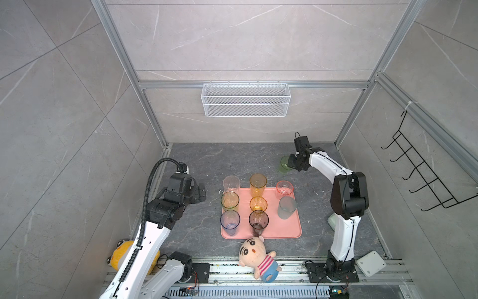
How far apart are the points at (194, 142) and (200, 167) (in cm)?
24.6
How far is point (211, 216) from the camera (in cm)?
90.6
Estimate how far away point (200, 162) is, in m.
1.135
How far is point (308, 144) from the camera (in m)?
0.821
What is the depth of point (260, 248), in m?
0.737
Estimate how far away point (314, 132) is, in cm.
121.8
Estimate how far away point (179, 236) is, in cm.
84.6
